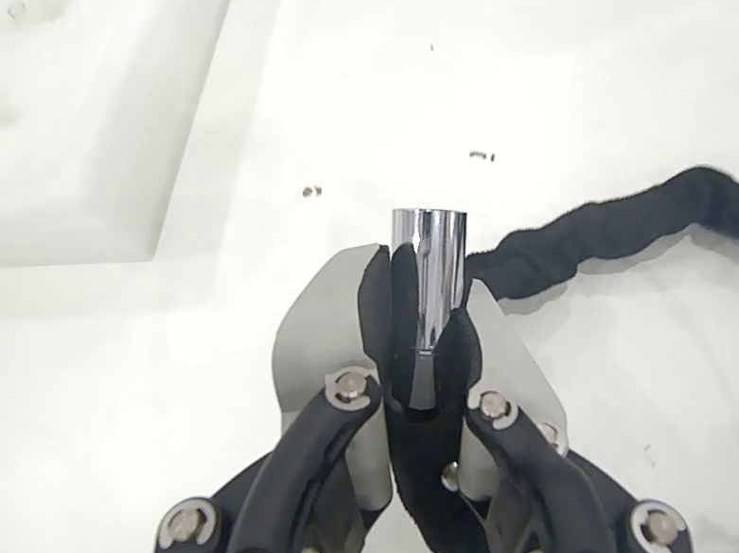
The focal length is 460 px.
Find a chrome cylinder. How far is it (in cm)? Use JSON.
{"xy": [427, 238], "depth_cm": 11.6}
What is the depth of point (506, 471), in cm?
8.2
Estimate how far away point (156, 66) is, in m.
0.215
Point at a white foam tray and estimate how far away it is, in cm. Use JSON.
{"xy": [23, 107], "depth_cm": 20.8}
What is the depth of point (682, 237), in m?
0.179
